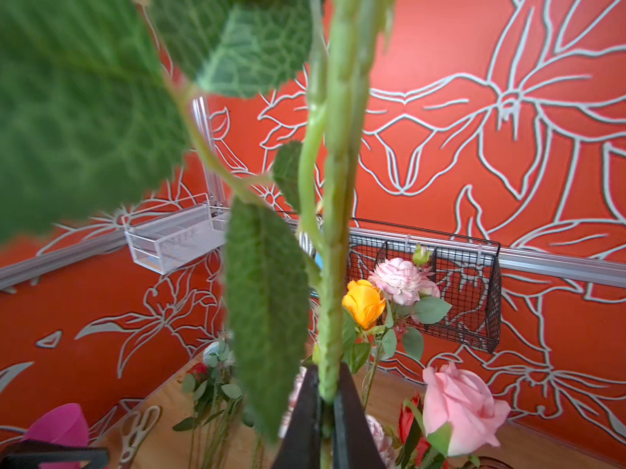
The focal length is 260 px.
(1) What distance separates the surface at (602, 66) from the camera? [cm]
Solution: The depth is 35.7 centimetres.
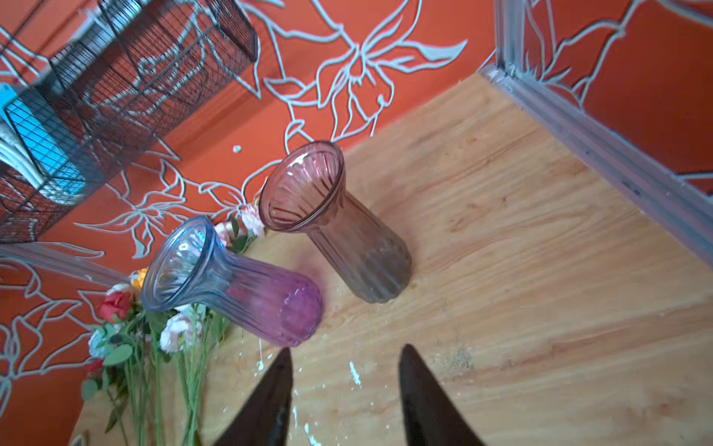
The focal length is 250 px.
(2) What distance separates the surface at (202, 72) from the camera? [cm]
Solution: The depth is 42.3 centimetres.
